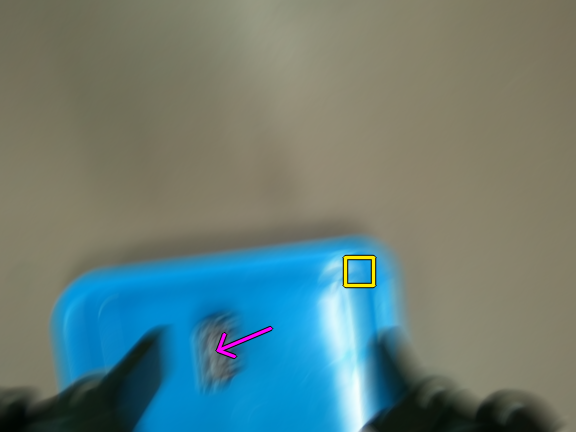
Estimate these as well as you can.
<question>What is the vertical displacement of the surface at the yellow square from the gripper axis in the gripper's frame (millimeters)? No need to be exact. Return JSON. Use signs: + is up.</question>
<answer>{"up_mm": 8}</answer>
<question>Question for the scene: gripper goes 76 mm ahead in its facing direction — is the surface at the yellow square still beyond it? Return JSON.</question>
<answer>{"result": true}</answer>
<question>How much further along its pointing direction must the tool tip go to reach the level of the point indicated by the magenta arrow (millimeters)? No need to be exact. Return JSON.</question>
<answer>{"result_mm": 102}</answer>
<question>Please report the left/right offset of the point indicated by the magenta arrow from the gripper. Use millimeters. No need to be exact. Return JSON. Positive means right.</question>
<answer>{"right_mm": -46}</answer>
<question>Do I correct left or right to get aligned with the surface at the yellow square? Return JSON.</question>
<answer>{"result": "right"}</answer>
